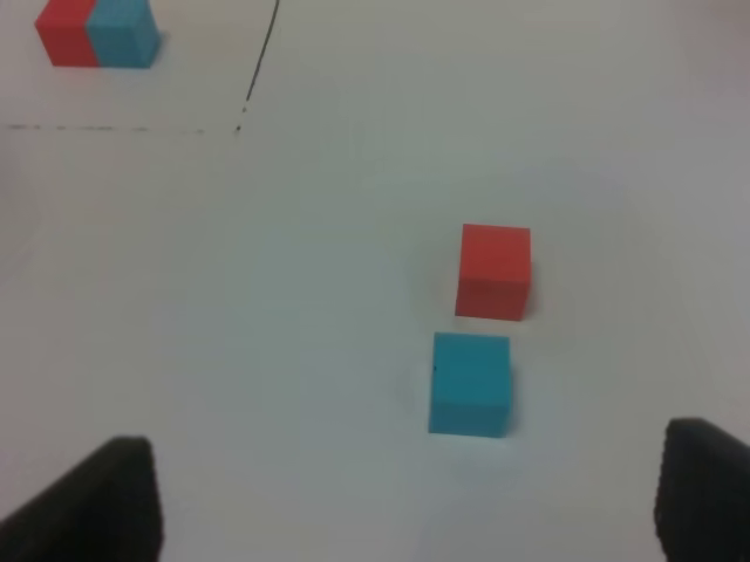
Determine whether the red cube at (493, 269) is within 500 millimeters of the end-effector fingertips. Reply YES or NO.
YES.

